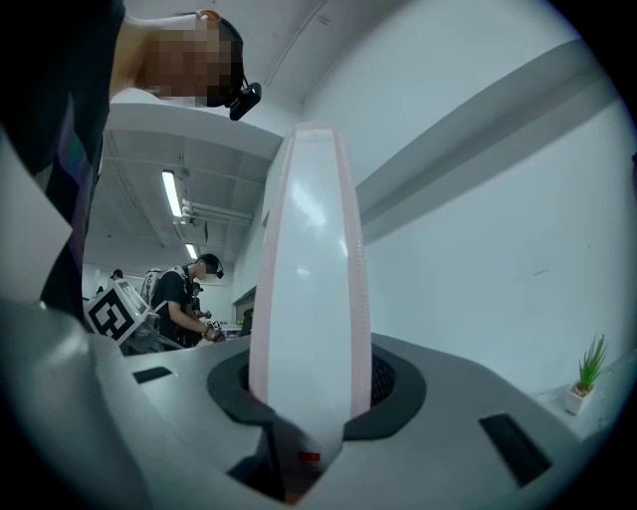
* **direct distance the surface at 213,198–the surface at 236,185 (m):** 0.57
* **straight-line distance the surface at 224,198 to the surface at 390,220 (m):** 2.73
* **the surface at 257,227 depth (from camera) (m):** 2.08
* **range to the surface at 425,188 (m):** 0.43
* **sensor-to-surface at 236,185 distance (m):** 2.10
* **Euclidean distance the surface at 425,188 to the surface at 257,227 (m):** 2.08
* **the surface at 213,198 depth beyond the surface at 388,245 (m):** 1.70
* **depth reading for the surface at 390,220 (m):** 0.54
